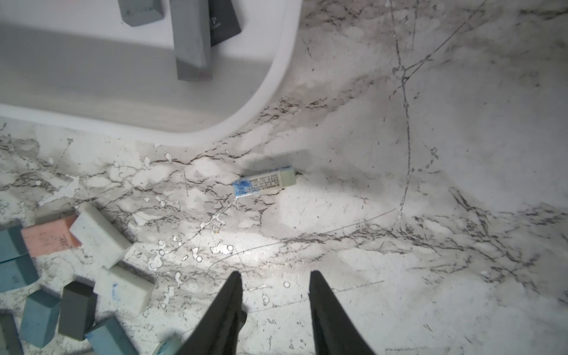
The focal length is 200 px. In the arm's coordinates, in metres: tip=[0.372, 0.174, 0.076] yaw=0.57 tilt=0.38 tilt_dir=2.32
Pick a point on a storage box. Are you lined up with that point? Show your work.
Storage box: pixel (154, 132)
Where the gripper would land: (283, 233)
Offset right in the picture ≈ -0.052 m
Offset up in the picture ≈ 0.067 m
Picture right, in the arm's axes = (cos(yaw), sin(yaw)) = (cos(0.57), sin(0.57)) = (0.842, 0.540)
Picture up, in the arm's axes = (-sin(yaw), cos(yaw)) = (-0.540, 0.842)
Move = offset right × picture right + offset up × picture up = -0.052 × (0.842, 0.540) + 0.067 × (-0.540, 0.842) = (-0.080, 0.028) m
New position = tip + move = (0.372, 0.174) + (-0.080, 0.028) = (0.292, 0.202) m
Length of the move = √((-0.080)² + 0.028²) = 0.085 m
Lined up (within 0.02 m)? 0.085 ≥ 0.02, so no
